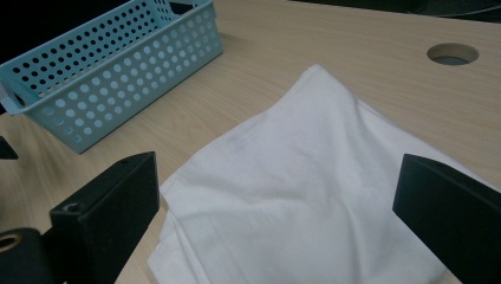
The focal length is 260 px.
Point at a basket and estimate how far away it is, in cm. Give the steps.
Position in the image: (117, 65)
Edges: (26, 115), (215, 22)
Size in the image = sqrt((215 - 26)**2 + (115 - 22)**2) = 211 px
Real size ~ 27.3 cm
Depth = focal length * real size / size in the image = 260 * 27.3 / 211 = 33.6 cm
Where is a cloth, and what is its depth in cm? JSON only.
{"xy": [306, 178], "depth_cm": 21.4}
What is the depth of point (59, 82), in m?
0.45
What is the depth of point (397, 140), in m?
0.22
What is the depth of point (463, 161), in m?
0.21
